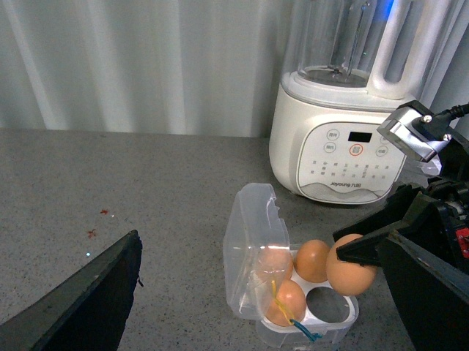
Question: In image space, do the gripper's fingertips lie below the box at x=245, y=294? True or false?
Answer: false

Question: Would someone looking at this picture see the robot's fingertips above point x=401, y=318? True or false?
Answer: true

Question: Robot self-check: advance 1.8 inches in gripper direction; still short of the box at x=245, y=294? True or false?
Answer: true

